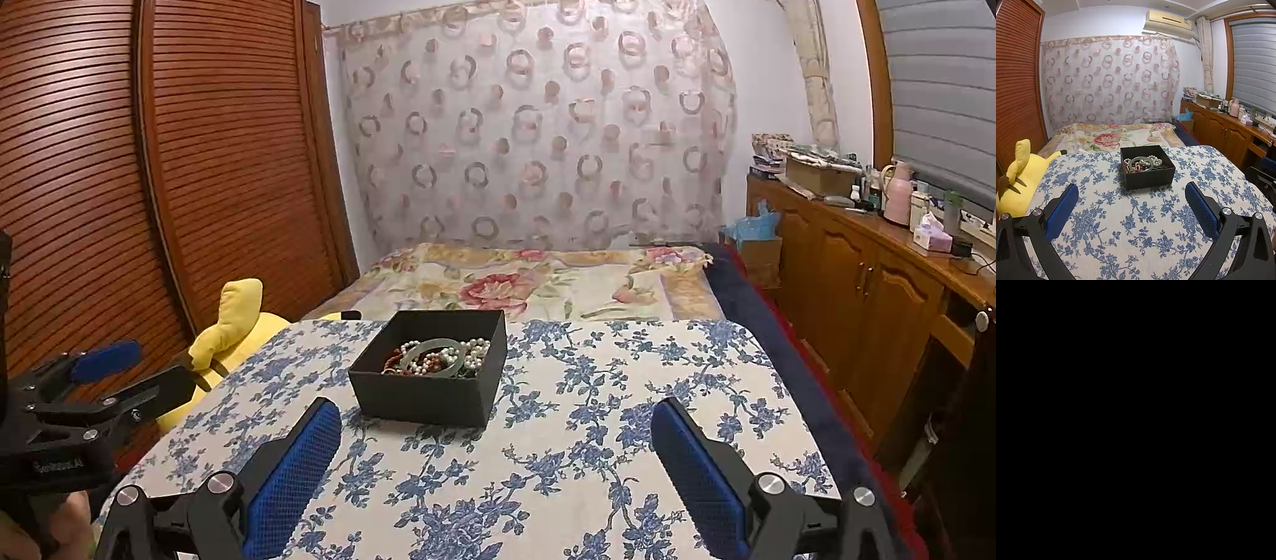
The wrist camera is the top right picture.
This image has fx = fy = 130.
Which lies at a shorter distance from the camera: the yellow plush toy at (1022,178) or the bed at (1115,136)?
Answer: The yellow plush toy sits closer.
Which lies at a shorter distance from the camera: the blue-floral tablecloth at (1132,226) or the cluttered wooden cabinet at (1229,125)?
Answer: The blue-floral tablecloth sits closer.
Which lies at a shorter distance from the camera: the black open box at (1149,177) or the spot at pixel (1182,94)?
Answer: The black open box at (1149,177) sits closer.
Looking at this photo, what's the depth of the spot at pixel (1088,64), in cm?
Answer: Estimated at 175.2 cm.
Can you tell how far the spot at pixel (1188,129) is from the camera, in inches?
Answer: That's 77.8 in.
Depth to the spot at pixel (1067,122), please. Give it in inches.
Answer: Close to 80.8 in.
